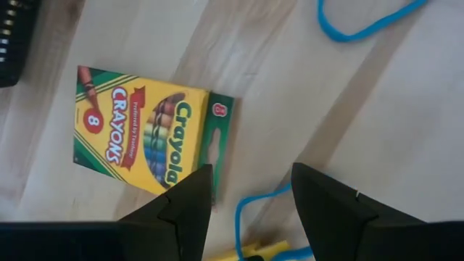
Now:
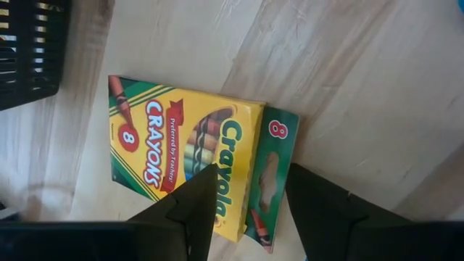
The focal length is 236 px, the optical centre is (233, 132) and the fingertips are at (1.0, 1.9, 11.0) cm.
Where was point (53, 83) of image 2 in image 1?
[13, 73]
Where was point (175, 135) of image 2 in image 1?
[137, 116]
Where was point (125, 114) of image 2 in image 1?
[92, 100]
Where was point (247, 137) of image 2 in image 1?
[195, 115]
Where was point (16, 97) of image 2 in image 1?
out of view
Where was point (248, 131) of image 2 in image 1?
[196, 111]
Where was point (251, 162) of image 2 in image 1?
[199, 136]
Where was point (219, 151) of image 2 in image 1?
[173, 128]
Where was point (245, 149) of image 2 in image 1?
[194, 125]
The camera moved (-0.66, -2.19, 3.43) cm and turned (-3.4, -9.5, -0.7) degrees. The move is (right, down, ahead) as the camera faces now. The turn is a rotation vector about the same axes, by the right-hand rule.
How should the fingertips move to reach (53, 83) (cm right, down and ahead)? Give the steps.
Match in image 1: (13, 73)
Lens distortion: small
Without the rotation = (13, 73) rotated by (3.4, 9.5, 0.7) degrees = (75, 64)
Shift in x = 75 - 53 = 22 px
Pixels from centre = 75 - 233 = -158 px
Depth = (focal length × move right - pixels from centre × move ahead) / shift = (236 × (-0.66) - (-158) × 3.43) / 22 = (-155.76 - (-541.94)) / 22 = 386.18 / 22 = 17.6 cm
Right of the camera ≈ -13.7 cm
Down from the camera ≈ -3.7 cm
Offset = (right, down, depth) - fingertips = (-13.7, -3.7, 17.6) - (1.0, 1.9, 11.0) = (-14.7, -5.6, 6.6) cm
Between the fingers? no
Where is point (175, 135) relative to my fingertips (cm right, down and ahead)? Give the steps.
Match in image 1: (137, 116)
Lens distortion: small
Without the rotation = (137, 116) rotated by (3.4, 9.5, 0.7) degrees = (180, 102)
Shift in y = 102 - 135 = -33 px
Pixels from centre = 102 - 132 = -30 px
Depth = (focal length × move down - pixels from centre × move ahead) / shift = (236 × (-2.19) - (-30) × 3.43) / (-33) = (-516.84 - (-102.9)) / (-33) = -413.94 / (-33) = 12.5 cm
Right of the camera = (x - centre x) × depth / focal length = (175 - 233) × 12.5 / 236 = -3.1 cm
Down from the camera = (y - centre y) × depth / focal length = (135 - 132) × 12.5 / 236 = 0.2 cm
Offset = (right, down, depth) - fingertips = (-3.1, 0.2, 12.5) - (1.0, 1.9, 11.0) = (-4.1, -1.7, 1.5) cm
Between the fingers? no
